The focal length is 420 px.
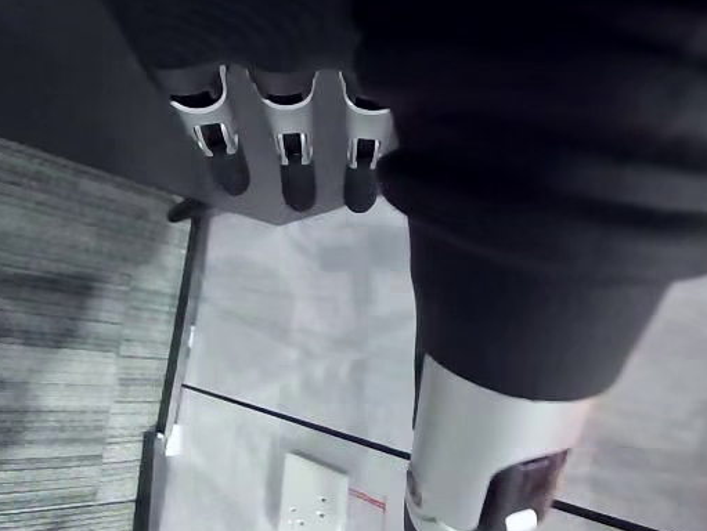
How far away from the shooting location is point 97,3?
20.4cm

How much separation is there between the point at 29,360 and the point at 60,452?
5.38 inches

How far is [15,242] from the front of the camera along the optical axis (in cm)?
57.7

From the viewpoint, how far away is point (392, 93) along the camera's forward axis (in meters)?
0.07

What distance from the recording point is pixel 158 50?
3.15 inches

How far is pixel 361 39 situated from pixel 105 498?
77.8 cm

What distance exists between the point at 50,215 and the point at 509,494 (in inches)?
27.50

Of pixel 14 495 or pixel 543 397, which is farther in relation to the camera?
pixel 14 495

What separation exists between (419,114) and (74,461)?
0.74 metres

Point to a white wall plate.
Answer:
(306, 513)

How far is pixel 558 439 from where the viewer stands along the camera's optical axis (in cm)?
8.0

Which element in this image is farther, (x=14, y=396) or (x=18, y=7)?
(x=14, y=396)

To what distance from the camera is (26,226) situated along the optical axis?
58.6 centimetres

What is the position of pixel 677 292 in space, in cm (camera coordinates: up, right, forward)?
(-1.4, 16.5, 20.3)

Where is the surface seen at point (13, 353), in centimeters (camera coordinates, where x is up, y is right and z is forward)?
(-11.3, -44.0, 57.2)

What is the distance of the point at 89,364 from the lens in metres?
0.63

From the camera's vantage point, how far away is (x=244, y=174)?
6.38 inches

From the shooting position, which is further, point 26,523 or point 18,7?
point 26,523
